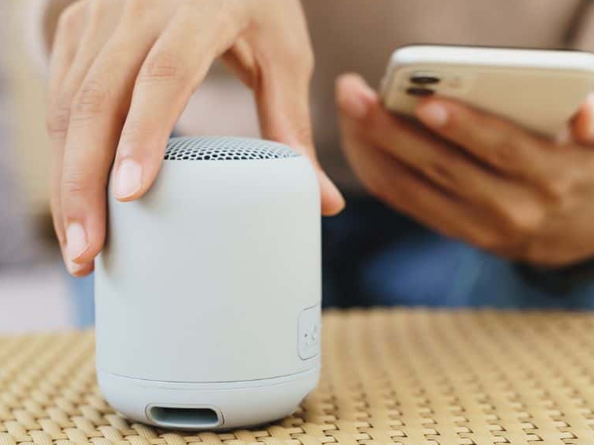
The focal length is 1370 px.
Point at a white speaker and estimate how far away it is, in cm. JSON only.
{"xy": [213, 287], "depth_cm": 40.8}
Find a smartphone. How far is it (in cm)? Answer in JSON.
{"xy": [495, 81], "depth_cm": 48.7}
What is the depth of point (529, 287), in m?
0.692
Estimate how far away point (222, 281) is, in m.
0.408
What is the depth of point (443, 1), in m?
0.721
